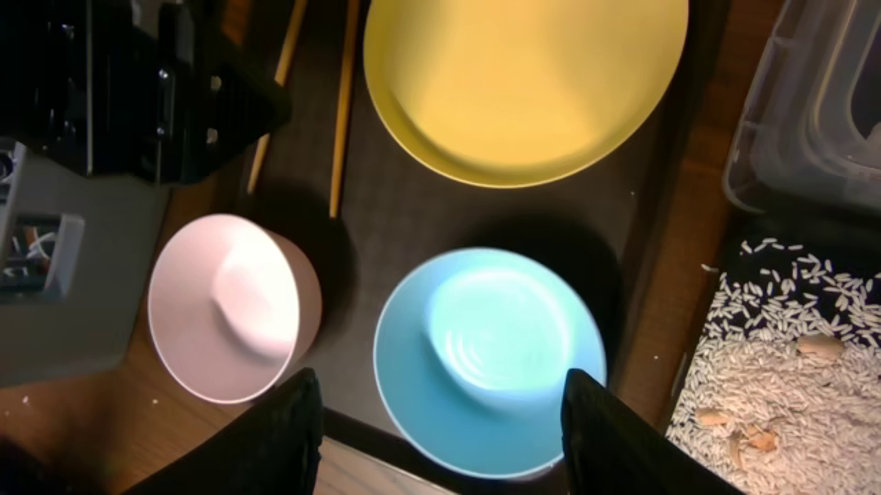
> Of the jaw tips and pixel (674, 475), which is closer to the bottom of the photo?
pixel (674, 475)
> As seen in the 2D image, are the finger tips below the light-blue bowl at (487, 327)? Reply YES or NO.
YES
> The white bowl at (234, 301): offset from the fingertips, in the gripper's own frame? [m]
left 0.151, then down 0.104, then forward 0.210
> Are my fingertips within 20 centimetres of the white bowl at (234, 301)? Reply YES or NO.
NO
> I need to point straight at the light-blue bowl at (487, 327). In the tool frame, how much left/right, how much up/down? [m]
right 0.030, then down 0.086
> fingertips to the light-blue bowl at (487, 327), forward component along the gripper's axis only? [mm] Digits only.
153
